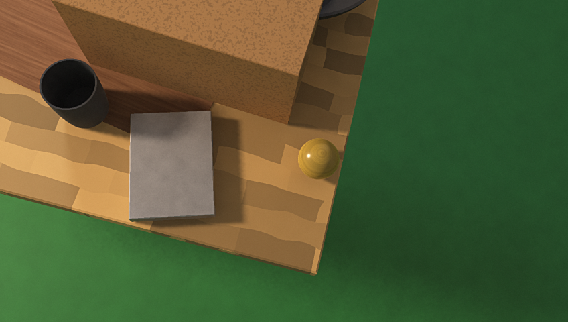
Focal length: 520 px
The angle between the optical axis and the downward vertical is 17°.
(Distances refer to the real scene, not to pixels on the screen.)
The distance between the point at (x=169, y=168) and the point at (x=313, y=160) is 14.6 cm.
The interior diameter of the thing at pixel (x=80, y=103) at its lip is 5.0 cm.
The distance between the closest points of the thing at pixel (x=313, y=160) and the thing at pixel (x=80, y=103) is 20.5 cm.
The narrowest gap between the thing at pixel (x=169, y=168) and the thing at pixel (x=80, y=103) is 2.5 cm.
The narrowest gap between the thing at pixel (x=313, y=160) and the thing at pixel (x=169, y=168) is 8.8 cm.
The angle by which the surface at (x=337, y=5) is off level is 51°.
